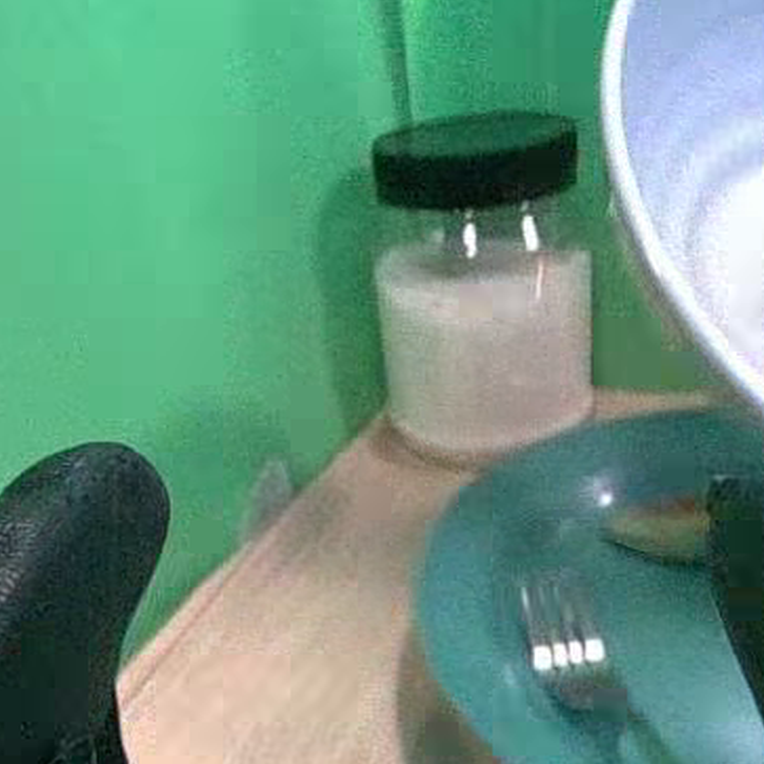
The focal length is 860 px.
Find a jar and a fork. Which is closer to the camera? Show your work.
Jar: pixel (485, 293), depth: about 40.1 cm
Fork: pixel (590, 674), depth: about 28.0 cm
Compare the depths: 28.0 < 40.1
Answer: fork
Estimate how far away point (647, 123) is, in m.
0.210
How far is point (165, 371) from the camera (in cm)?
34.5
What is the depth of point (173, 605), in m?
0.359
